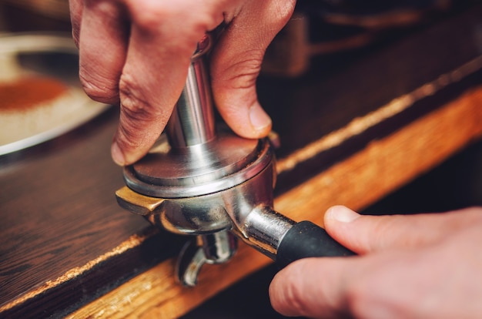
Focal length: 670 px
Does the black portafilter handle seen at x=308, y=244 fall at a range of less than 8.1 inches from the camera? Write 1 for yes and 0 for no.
0
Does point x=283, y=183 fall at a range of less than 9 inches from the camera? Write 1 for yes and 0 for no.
0
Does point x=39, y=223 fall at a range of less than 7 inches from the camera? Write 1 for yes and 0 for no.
0
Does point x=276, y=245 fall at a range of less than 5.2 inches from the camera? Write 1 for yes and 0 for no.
0
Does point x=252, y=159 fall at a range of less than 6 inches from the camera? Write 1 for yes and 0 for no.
0
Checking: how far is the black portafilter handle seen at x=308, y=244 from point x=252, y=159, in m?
~0.059 meters
